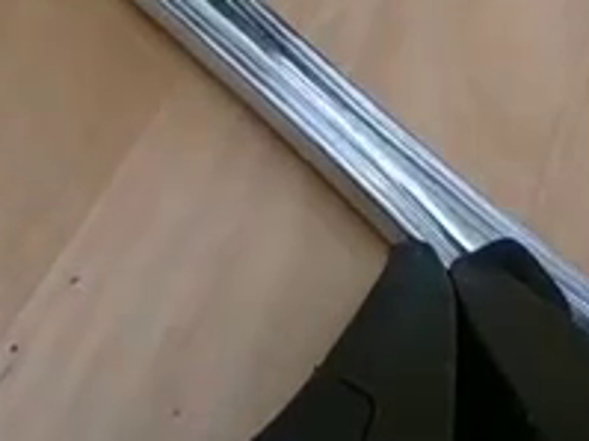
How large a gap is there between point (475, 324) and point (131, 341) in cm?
4.1

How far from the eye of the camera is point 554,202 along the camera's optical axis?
13.1 centimetres

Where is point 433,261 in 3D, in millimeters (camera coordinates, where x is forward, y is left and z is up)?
(102, -15, -4)

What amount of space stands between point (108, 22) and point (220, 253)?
1.37 inches

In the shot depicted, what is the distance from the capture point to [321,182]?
0.403 feet

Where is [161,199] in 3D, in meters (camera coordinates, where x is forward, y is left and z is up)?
(0.116, 0.016, 0.003)

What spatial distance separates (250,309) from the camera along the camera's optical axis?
113mm

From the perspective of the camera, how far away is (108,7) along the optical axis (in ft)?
0.413

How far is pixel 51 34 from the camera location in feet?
0.399

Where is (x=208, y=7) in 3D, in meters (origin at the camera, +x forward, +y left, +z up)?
(0.129, 0.012, 0.029)

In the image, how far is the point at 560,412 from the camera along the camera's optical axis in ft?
0.225

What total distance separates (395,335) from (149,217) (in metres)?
0.042

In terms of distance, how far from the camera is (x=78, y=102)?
11.9cm

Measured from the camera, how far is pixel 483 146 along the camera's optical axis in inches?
5.20

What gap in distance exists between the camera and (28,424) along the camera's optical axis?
0.332 ft

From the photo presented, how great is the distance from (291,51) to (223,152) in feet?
0.062

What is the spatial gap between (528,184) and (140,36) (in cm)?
5.6

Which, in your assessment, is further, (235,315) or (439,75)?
(439,75)

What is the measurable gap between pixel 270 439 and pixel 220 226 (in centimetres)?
5.2
